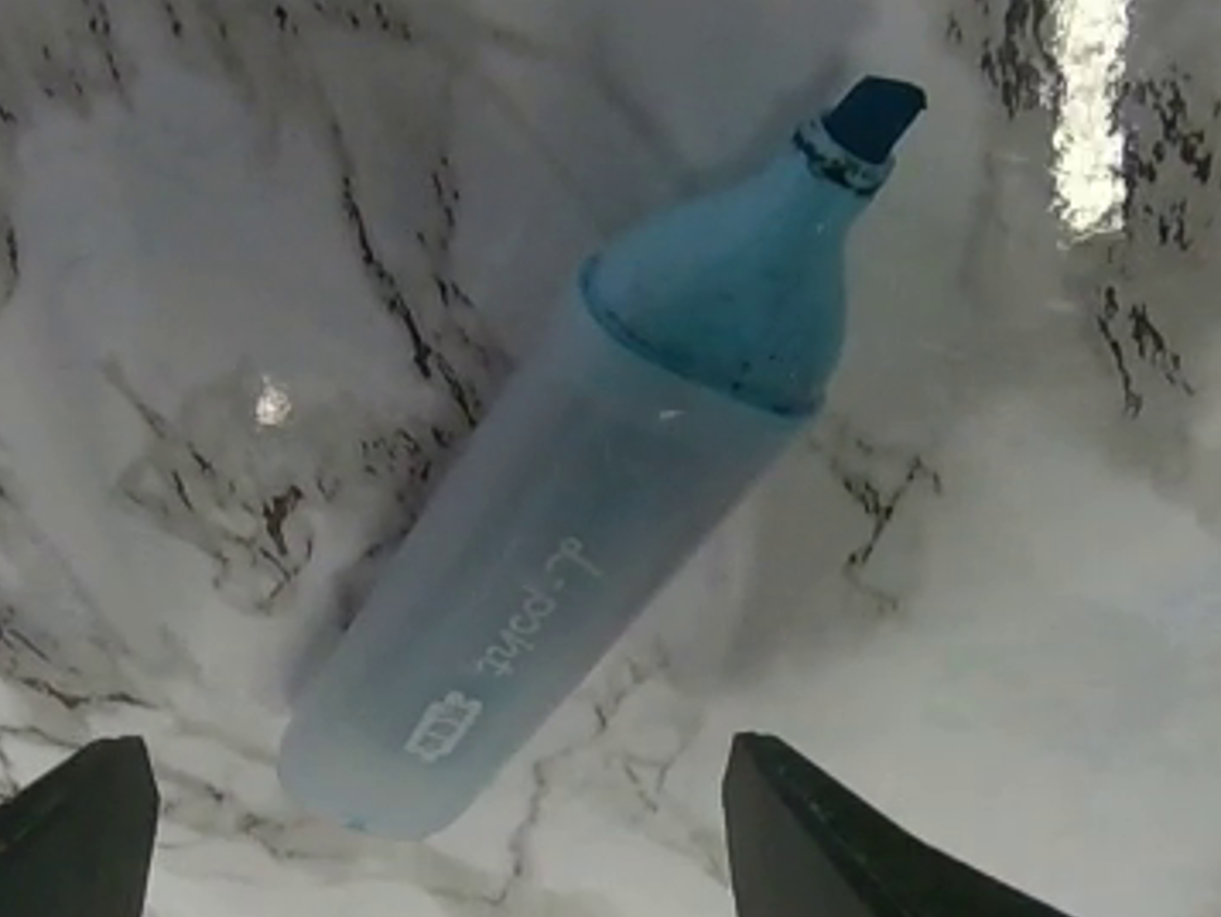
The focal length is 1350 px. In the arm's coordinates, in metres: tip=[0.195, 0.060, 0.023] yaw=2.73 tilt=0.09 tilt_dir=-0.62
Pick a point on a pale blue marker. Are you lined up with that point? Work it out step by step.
Pale blue marker: at (569, 504)
Where the gripper would land: (436, 773)
Offset right in the picture ≈ 0.013 m
Offset up in the picture ≈ 0.043 m
Picture right, in the arm's axes = (cos(yaw), sin(yaw)) = (cos(2.73), sin(2.73)) = (-0.916, 0.400)
Picture up, in the arm's axes = (-sin(yaw), cos(yaw)) = (-0.400, -0.916)
Move = offset right · picture right + offset up · picture up = 0.013 · (-0.916, 0.400) + 0.043 · (-0.400, -0.916) = (-0.029, -0.034) m
Goal = tip + move = (0.195, 0.060) + (-0.029, -0.034) = (0.166, 0.026) m
Length of the move = √((-0.029)² + (-0.034)²) = 0.045 m
Lined up (within 0.02 m)? 0.045 ≥ 0.02, so no
